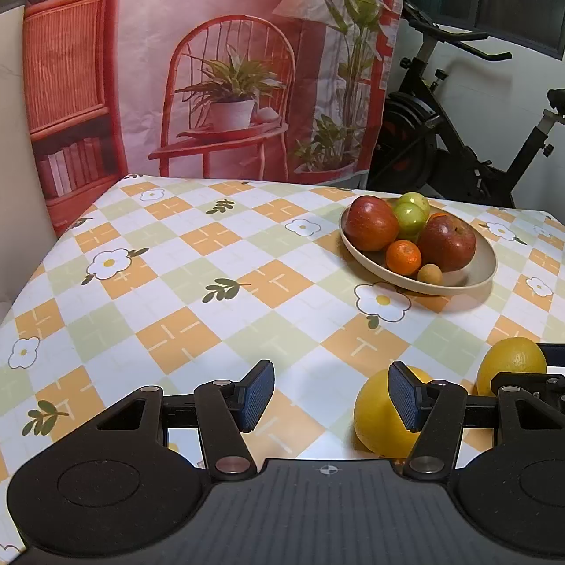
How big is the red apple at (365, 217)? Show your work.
Actual span ≈ 5.9 cm
Opposite edges: (354, 200), (385, 246)
Span in pixels = √((385 - 354)² + (246 - 200)²) = 55 px
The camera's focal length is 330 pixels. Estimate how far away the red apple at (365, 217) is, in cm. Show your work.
Depth = focal length × actual span / span in pixels = 330 × 5.9 / 55 = 35.4 cm
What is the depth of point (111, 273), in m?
0.293
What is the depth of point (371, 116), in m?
1.197
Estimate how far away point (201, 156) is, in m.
0.782
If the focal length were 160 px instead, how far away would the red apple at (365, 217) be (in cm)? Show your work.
Depth = focal length × actual span / span in pixels = 160 × 5.9 / 55 = 17.2 cm
